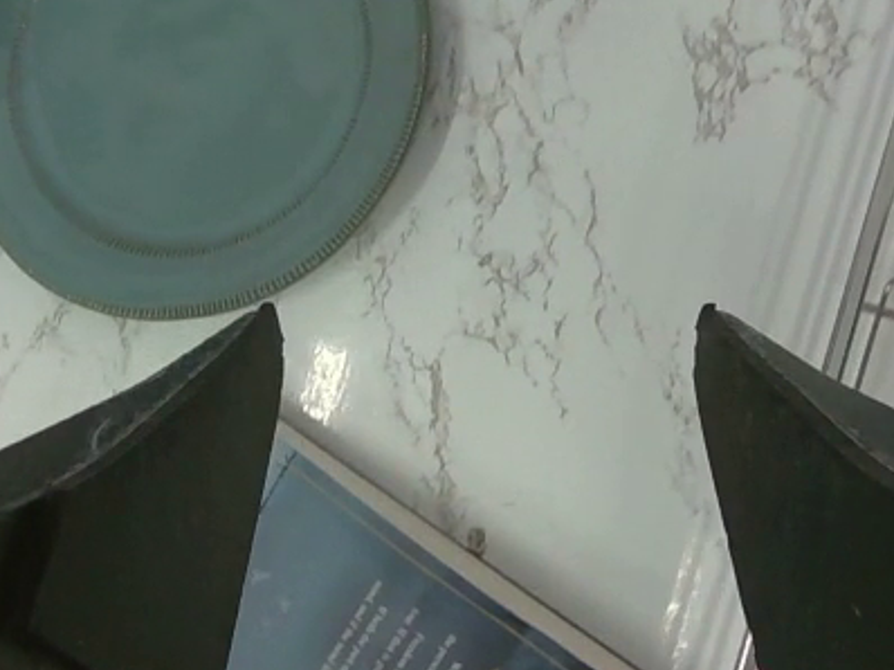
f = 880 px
### To move the grey-green plate at column 192, row 46 off the picture by the shortest route, should it be slid right or left?
left

### To move the grey-green plate at column 192, row 46 away from the middle of the image, do I slide it right or left?
left

